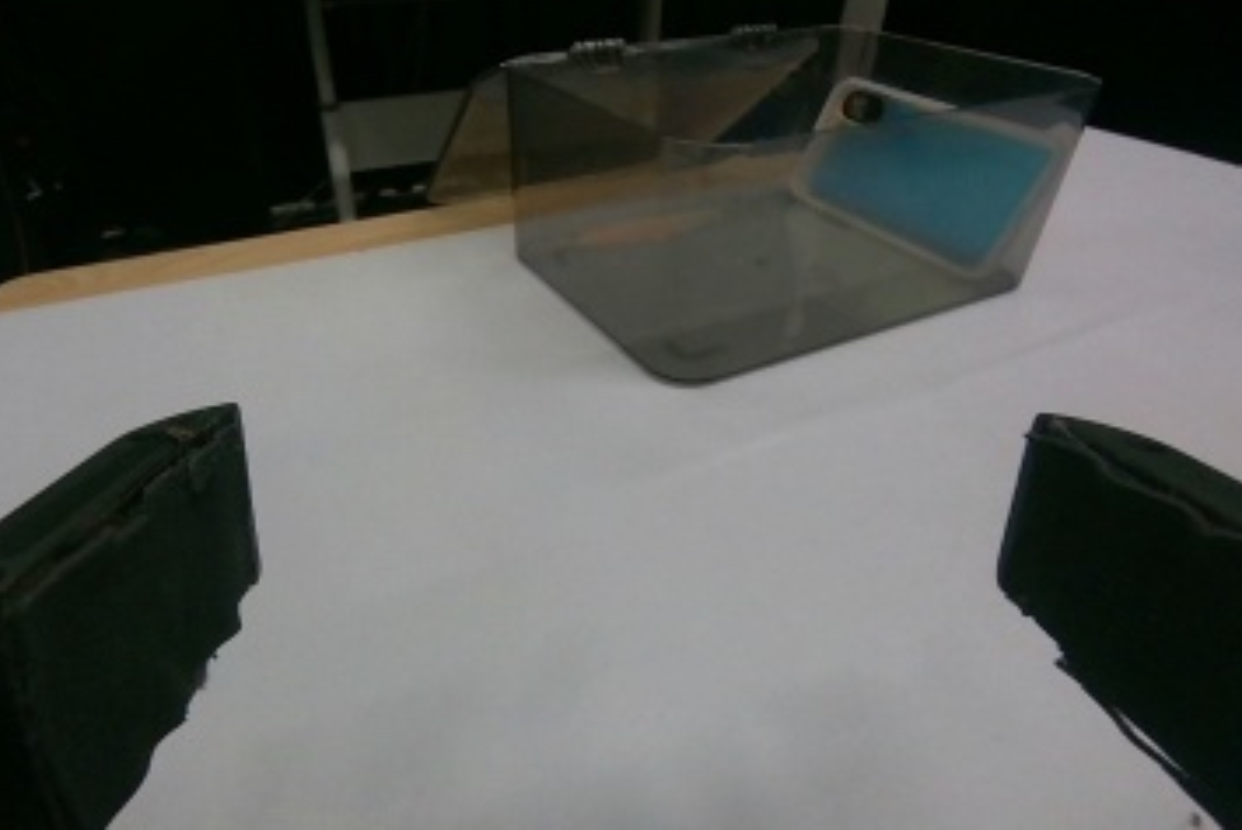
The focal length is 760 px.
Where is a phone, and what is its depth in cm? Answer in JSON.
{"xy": [928, 173], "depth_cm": 30.9}
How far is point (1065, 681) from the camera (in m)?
0.200
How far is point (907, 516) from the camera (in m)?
0.252
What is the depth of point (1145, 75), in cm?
92.3
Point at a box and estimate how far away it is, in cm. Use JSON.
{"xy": [785, 187], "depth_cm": 27.8}
